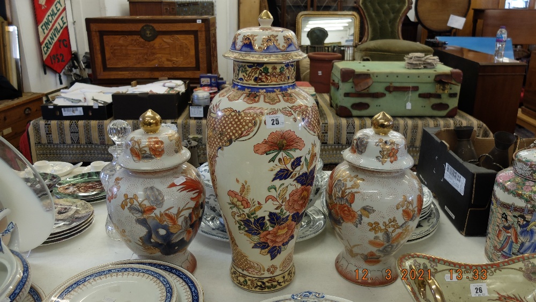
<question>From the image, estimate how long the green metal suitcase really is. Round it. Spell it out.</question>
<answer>sixty-one centimetres</answer>
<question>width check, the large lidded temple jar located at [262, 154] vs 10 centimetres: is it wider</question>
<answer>yes</answer>
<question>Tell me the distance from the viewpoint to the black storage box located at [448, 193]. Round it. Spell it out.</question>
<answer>one hundred sixty-two centimetres</answer>
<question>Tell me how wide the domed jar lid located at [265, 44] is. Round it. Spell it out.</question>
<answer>fifteen centimetres</answer>
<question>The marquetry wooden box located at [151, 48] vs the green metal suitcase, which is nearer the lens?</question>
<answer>the green metal suitcase</answer>
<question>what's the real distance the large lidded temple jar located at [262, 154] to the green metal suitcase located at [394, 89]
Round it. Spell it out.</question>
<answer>one hundred fifty-nine centimetres</answer>
